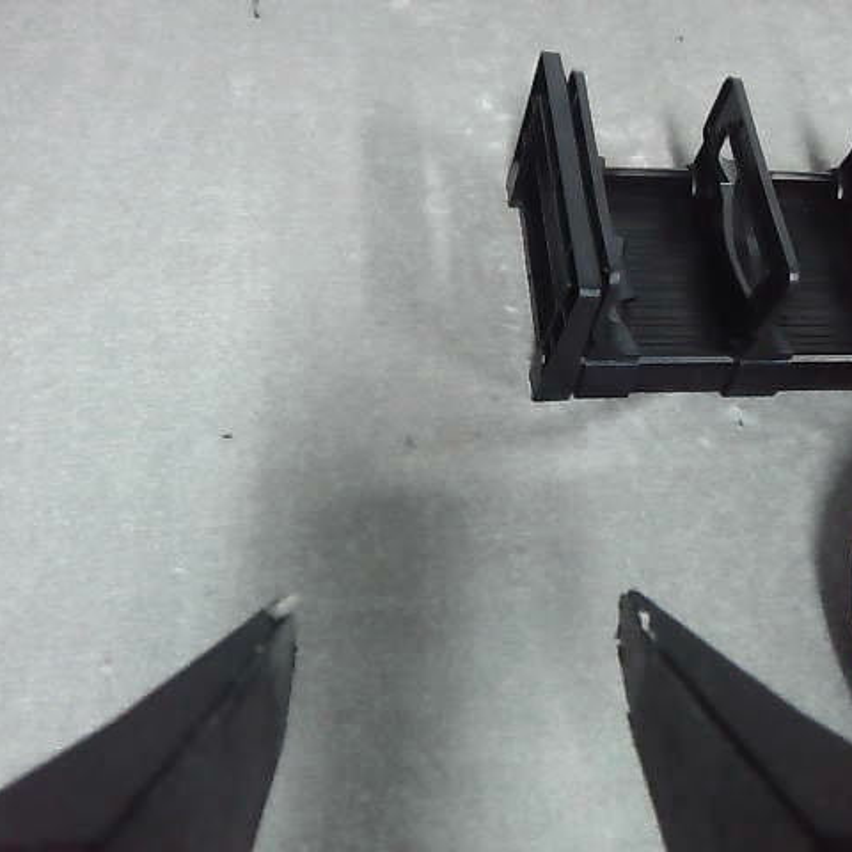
- the rack near 730,268 L-R distance from jaws: right: 0.120 meters
- Cam-frame end effector up/down to face the rack near 730,268: up
- approach-axis distance from fingertips to the rack near 730,268: 0.259 meters
